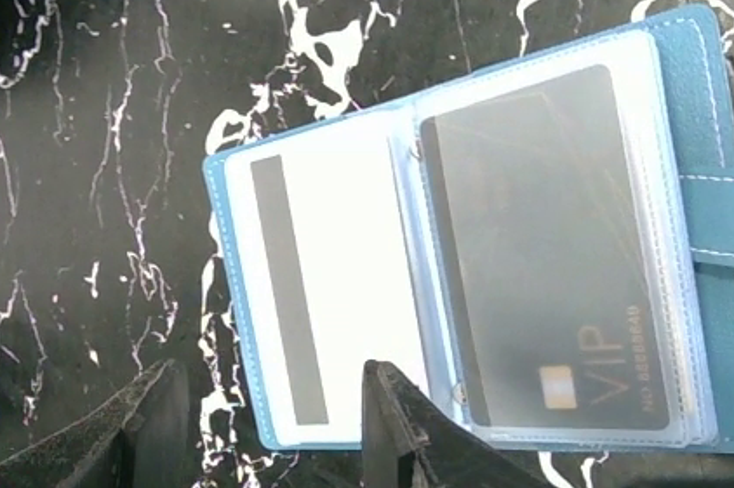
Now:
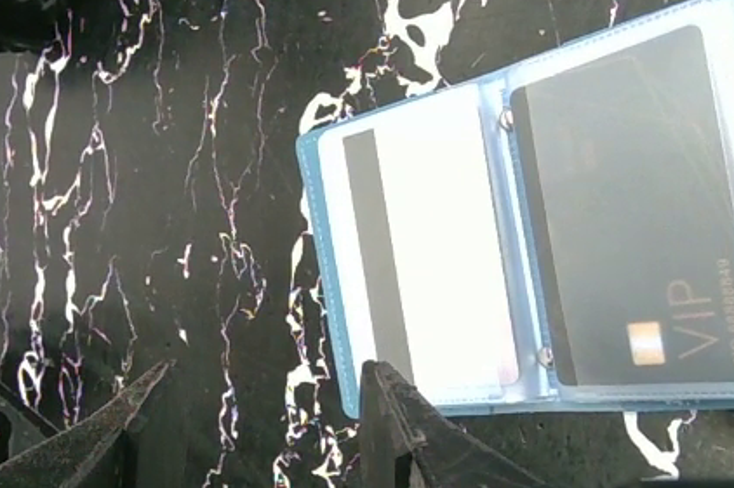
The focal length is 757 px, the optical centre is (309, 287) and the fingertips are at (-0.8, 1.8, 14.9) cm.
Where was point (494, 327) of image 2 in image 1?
[408, 362]
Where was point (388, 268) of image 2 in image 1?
[299, 298]
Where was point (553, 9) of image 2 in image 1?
[464, 33]
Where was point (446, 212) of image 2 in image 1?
[357, 244]
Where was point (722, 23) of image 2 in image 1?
[631, 64]
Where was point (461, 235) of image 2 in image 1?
[372, 268]
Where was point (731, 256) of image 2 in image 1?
[640, 303]
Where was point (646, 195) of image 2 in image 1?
[556, 237]
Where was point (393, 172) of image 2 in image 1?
[303, 200]
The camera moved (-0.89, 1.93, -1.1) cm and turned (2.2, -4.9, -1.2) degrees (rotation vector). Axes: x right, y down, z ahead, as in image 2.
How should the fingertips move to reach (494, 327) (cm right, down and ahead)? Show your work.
In image 1: (408, 362)
Lens distortion: small
With the camera's turn undone = (408, 362) rotated by (-2.2, 4.9, 1.2) degrees = (473, 396)
Disparity in y = 396 - 327 = 69 px
Pixels from centre = 396 - 287 = 109 px
Depth = (focal length * move down - pixels from centre * move ahead) / disparity = (757 * 1.93 - 109 * (-1.1)) / 69 = (1461.01 - (-119.9)) / 69 = 1580.91 / 69 = 22.9 cm
Right of the camera = (x - centre x) * depth / focal length = (494 - 309) * 22.9 / 757 = 5.6 cm
Down from the camera = (y - centre y) * depth / focal length = (327 - 287) * 22.9 / 757 = 1.2 cm
Offset = (right, down, depth) - fingertips = (5.6, 1.2, 22.9) - (-0.8, 1.8, 14.9) = (6.4, -0.6, 8.0) cm
Between the fingers? no
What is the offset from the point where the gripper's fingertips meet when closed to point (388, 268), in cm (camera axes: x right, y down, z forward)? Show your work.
In image 1: (299, 298)
Lens distortion: small
With the camera's turn undone = (299, 298) rotated by (-2.2, 4.9, 1.2) degrees = (363, 328)
Disparity in y = 328 - 268 = 60 px
Pixels from centre = 328 - 287 = 41 px
Depth = (focal length * move down - pixels from centre * move ahead) / disparity = (757 * 1.93 - 41 * (-1.1)) / 60 = (1461.01 - (-45.1)) / 60 = 1506.11 / 60 = 25.1 cm
Right of the camera = (x - centre x) * depth / focal length = (388 - 309) * 25.1 / 757 = 2.6 cm
Down from the camera = (y - centre y) * depth / focal length = (268 - 287) * 25.1 / 757 = -0.6 cm
Offset = (right, down, depth) - fingertips = (2.6, -0.6, 25.1) - (-0.8, 1.8, 14.9) = (3.4, -2.4, 10.2) cm
Between the fingers? no
